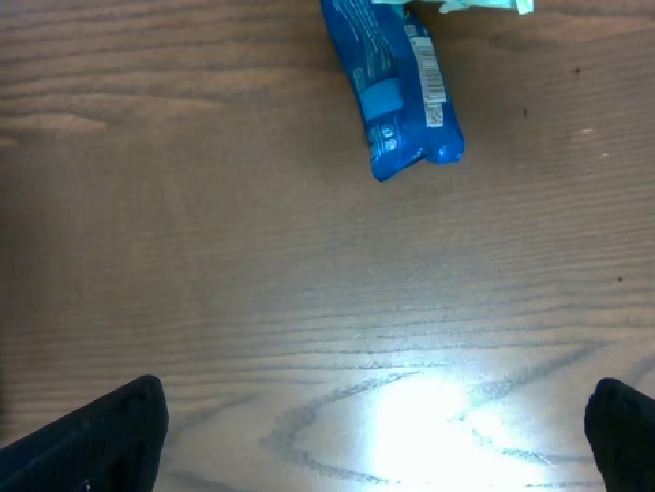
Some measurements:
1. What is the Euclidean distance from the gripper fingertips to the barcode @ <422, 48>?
The gap is 196 millimeters.
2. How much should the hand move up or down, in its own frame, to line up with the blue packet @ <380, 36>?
The gripper should go 69 millimeters up.
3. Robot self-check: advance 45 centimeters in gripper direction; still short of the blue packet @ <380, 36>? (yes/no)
No.
